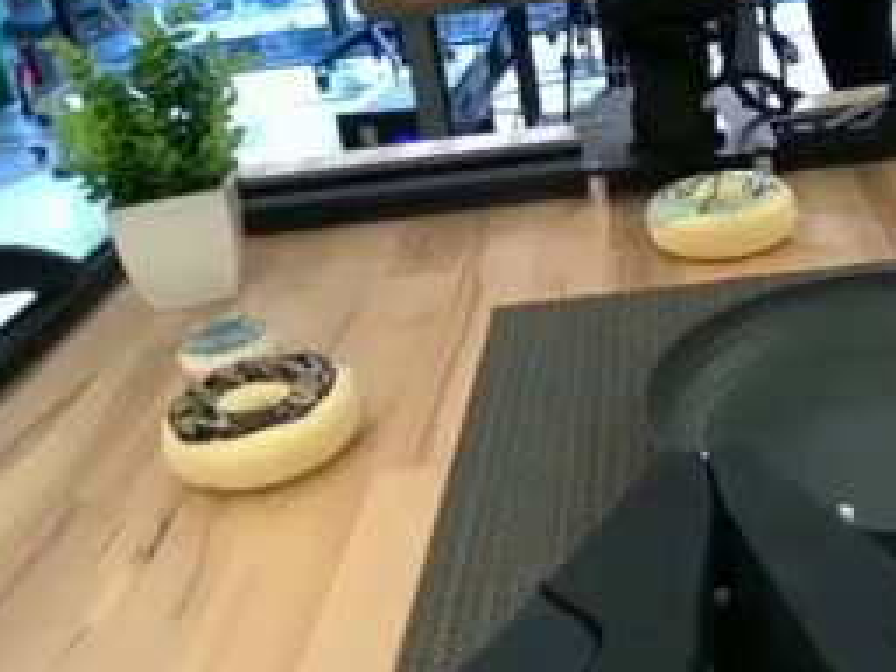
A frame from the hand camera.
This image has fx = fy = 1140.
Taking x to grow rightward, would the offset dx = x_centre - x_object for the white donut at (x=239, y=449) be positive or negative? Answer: Positive
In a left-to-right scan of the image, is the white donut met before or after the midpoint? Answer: Before
